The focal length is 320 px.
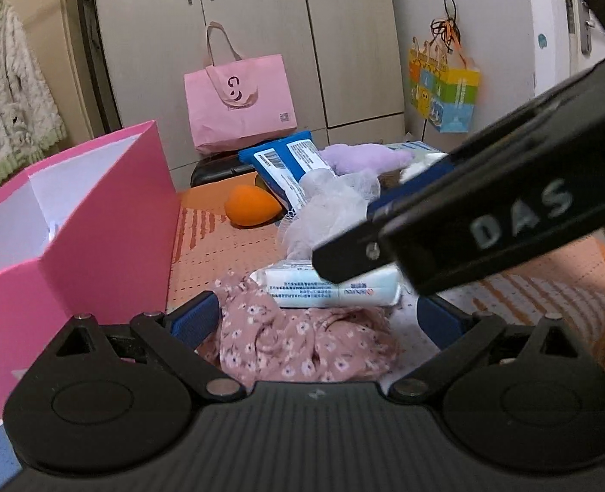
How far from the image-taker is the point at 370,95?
1.104 m

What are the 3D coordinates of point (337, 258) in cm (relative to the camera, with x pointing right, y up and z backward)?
(1.2, -0.4, -10.7)

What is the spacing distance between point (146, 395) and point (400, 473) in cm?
5.1

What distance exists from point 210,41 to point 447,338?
1068 millimetres

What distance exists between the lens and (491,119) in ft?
2.364

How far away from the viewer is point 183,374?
6.8 centimetres

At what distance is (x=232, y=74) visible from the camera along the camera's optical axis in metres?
0.862

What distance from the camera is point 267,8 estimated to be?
837 millimetres

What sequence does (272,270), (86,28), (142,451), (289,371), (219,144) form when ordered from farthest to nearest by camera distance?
(219,144), (86,28), (272,270), (289,371), (142,451)

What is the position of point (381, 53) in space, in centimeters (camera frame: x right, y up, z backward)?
(29.6, 72.1, -102.7)

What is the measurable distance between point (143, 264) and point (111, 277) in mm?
56

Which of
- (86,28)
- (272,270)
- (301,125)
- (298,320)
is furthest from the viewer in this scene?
(301,125)

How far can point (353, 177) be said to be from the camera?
0.239 m

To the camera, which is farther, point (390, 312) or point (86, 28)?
point (86, 28)

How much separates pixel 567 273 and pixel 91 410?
27.1 centimetres

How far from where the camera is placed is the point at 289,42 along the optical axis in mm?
921

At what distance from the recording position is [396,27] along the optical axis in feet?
3.309

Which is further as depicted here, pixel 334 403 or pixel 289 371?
pixel 289 371

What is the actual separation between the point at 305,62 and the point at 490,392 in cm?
113.2

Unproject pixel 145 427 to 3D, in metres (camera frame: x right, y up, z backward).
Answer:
(-0.029, -0.034, -0.047)

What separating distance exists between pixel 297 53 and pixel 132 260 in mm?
1016

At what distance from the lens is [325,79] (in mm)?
1025

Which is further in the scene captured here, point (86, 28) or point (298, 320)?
point (86, 28)
